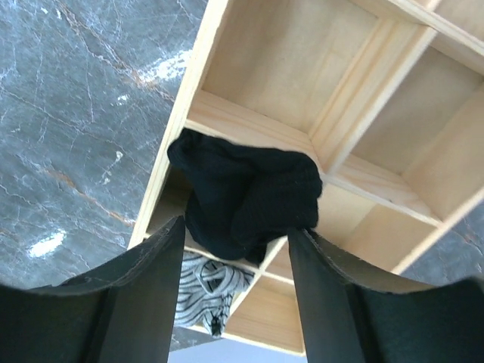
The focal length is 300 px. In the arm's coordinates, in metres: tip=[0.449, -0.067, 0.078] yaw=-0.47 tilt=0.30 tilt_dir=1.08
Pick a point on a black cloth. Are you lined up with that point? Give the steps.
Black cloth: pixel (252, 193)
Going straight down, the gripper lands at: (236, 223)
Error right in the image ≈ 0.008 m
Error up in the image ≈ 0.019 m
Image right, in the arm's axes = (cos(yaw), sin(yaw)) = (cos(-0.47), sin(-0.47)) = (0.892, -0.453)
Image up, in the arm's axes = (-sin(yaw), cos(yaw)) = (0.453, 0.892)
Move = error right × image right + error up × image up = 0.008 × (0.892, -0.453) + 0.019 × (0.453, 0.892) = (0.016, 0.013) m
New position = tip + move = (0.449, -0.067) + (0.016, 0.013) = (0.465, -0.054) m
Length of the move = √(0.016² + 0.013²) = 0.021 m
Lined up (within 0.02 m)? 0.021 ≥ 0.02, so no
